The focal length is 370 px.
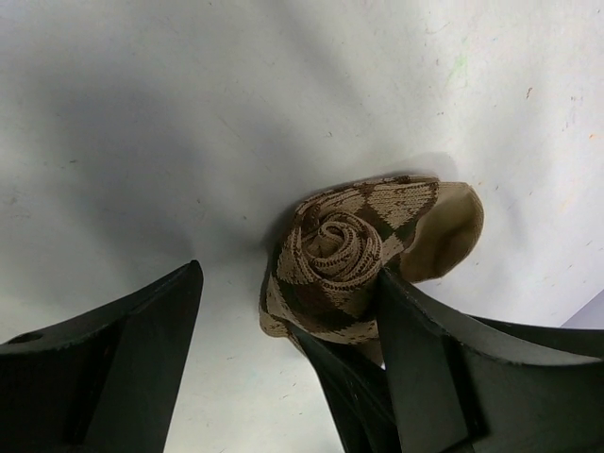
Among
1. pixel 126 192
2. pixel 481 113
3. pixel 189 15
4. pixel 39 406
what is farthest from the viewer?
pixel 481 113

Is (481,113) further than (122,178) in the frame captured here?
Yes

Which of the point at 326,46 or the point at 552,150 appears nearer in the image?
the point at 326,46

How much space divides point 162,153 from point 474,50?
0.14 metres

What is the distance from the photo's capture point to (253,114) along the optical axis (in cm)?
12.8

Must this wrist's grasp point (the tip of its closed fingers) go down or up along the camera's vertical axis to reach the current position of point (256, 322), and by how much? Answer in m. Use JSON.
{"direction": "down", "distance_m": 0.034}

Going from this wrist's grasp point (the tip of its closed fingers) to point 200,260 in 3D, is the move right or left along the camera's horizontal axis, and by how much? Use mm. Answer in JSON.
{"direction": "left", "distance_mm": 37}

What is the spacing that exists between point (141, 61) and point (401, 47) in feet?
0.31

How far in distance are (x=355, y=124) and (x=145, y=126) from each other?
3.21 inches

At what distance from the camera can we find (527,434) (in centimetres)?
5.4

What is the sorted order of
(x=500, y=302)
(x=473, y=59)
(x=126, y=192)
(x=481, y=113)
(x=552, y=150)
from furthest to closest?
(x=500, y=302)
(x=552, y=150)
(x=481, y=113)
(x=473, y=59)
(x=126, y=192)

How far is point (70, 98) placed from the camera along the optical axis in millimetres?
100

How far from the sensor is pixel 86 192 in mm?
117

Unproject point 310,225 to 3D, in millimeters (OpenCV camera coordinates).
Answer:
(4, -2, 154)

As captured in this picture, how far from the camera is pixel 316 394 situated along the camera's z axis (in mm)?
304

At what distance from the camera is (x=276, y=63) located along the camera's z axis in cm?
12.1

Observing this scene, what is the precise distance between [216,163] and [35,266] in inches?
2.77

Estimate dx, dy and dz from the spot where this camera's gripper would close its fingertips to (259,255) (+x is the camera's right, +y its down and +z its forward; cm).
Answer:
(-1.3, -0.5, 2.3)

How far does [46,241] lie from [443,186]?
0.16 meters

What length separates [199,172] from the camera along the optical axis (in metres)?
0.13

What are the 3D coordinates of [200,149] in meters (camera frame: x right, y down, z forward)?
(-0.034, -0.027, 0.127)

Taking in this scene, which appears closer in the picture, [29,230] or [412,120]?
[29,230]

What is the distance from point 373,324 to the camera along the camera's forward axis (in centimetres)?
15.6

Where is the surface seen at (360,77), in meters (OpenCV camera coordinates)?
(0.023, -0.058, 0.140)

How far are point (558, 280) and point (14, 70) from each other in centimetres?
53.5

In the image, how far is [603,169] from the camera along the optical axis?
0.31 m

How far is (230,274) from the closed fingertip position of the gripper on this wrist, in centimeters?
3.4
